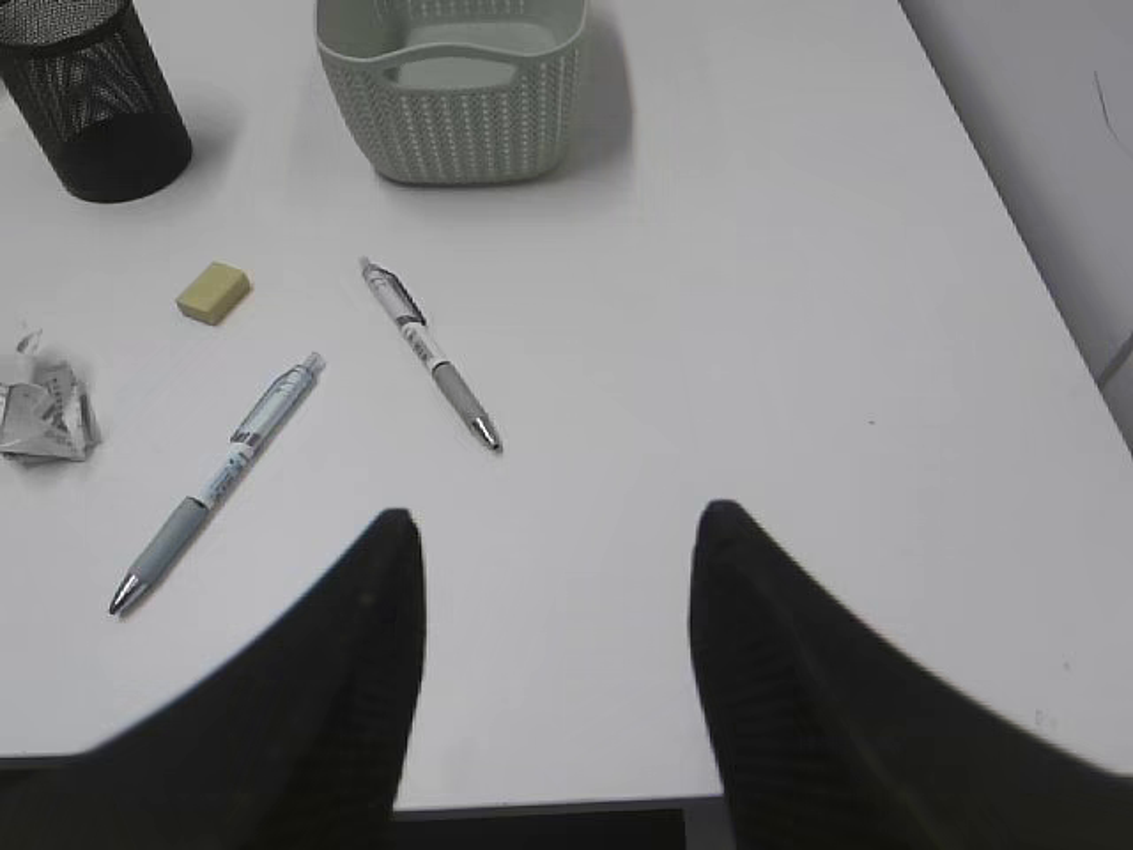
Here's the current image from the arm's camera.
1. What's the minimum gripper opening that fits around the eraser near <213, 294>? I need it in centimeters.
3.4 cm
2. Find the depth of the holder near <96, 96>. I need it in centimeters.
46.6 cm
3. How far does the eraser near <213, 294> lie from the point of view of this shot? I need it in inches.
17.7 in
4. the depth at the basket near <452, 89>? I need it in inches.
17.8 in
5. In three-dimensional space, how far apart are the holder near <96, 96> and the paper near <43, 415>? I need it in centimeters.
18.3 cm
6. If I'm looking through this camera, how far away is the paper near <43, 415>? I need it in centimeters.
39.5 cm
